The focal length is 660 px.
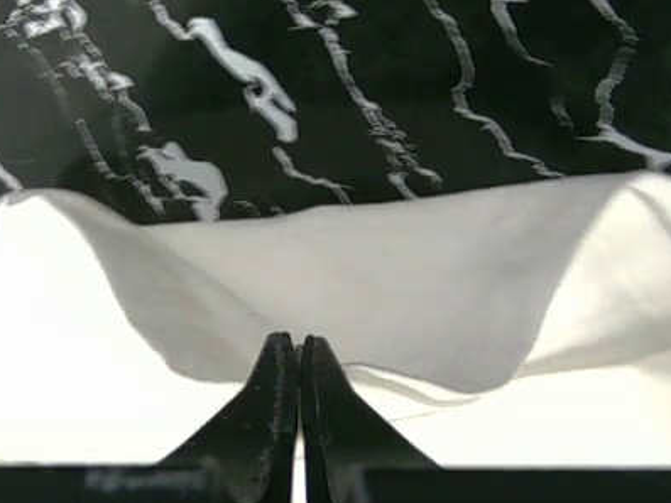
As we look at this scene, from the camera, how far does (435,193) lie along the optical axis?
0.714 ft

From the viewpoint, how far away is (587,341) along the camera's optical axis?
215 millimetres

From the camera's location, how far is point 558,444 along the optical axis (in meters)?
0.244

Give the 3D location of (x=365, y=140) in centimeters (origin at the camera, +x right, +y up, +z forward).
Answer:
(1.0, 3.6, 21.9)

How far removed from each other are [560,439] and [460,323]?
5.8cm

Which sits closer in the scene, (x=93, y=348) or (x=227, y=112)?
(x=227, y=112)

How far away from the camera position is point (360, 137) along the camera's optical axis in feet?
0.719

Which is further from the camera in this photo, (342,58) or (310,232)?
(310,232)

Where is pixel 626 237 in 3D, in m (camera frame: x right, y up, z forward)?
(0.085, 0.004, 0.196)

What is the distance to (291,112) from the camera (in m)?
0.225

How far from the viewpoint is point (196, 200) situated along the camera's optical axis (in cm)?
26.2

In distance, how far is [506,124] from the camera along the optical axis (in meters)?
0.197

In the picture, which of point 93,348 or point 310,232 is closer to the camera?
point 310,232

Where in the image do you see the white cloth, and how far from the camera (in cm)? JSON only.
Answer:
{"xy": [318, 275], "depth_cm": 25.0}

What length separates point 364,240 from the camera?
0.773 feet

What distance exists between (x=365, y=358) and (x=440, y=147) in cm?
8.9

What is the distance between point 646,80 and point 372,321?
0.398 feet

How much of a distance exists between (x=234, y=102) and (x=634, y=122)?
0.128m
